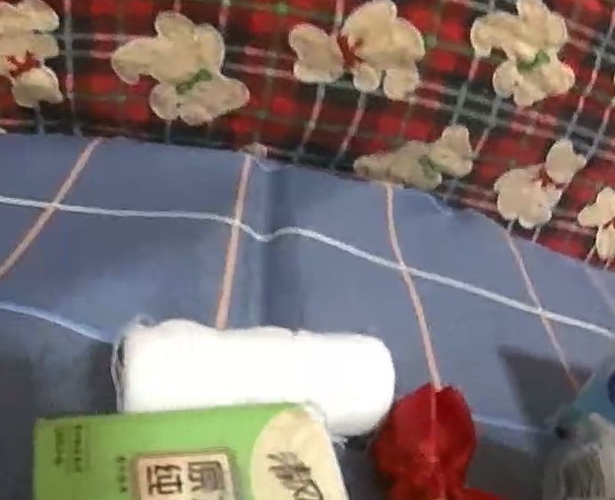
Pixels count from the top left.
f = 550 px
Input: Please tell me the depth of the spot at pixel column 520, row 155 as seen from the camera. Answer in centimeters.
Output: 35
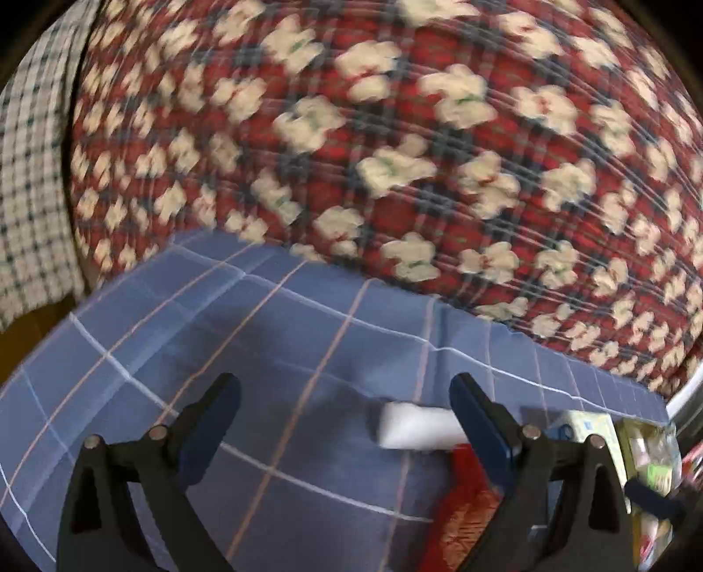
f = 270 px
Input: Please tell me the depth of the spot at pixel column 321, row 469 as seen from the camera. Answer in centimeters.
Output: 16
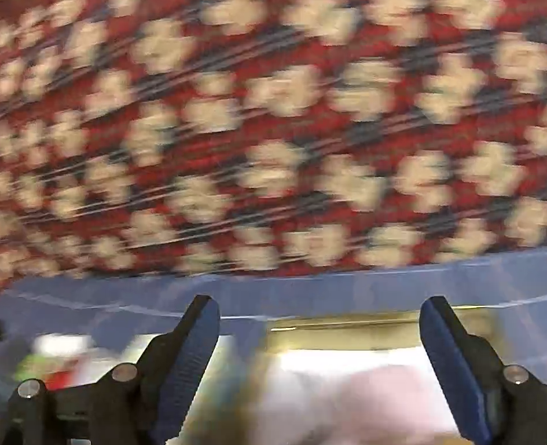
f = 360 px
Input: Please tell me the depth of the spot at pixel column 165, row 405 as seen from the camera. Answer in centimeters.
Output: 7
